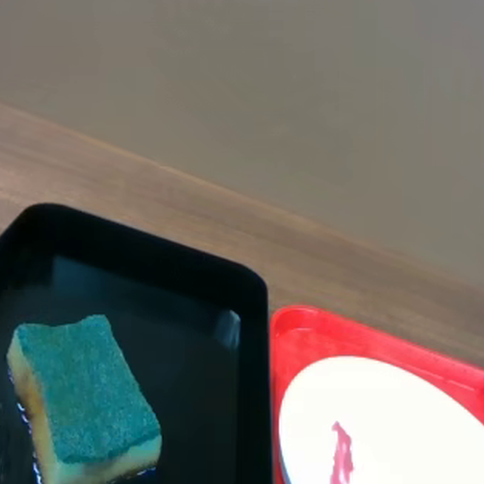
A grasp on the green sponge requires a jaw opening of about 5.5 cm.
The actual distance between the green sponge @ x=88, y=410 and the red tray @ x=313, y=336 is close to 21.8 cm.
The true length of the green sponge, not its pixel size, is 9.0 cm.
